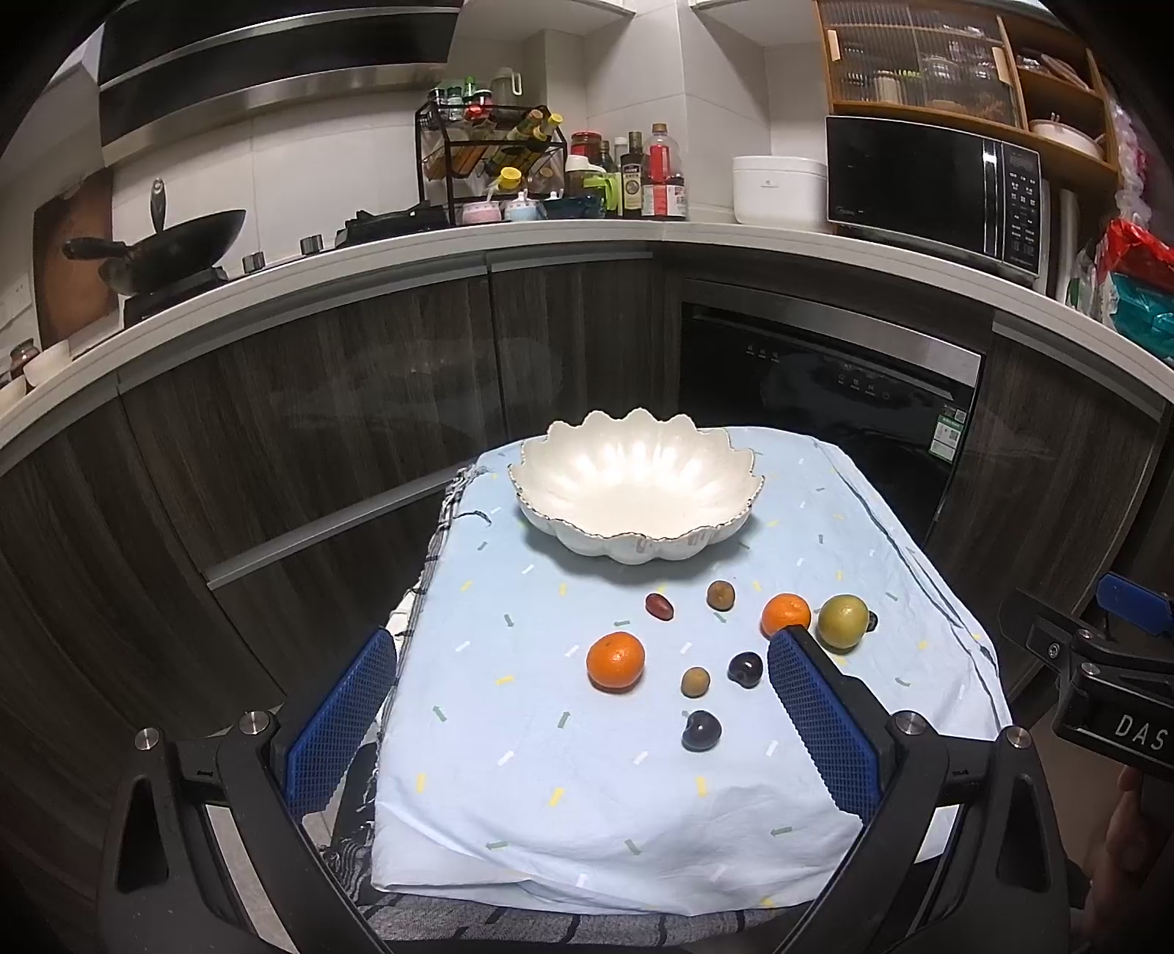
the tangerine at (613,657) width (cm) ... 4
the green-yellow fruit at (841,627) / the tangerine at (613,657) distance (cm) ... 19
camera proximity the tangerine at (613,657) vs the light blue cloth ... light blue cloth
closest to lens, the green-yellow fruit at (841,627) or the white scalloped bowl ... green-yellow fruit
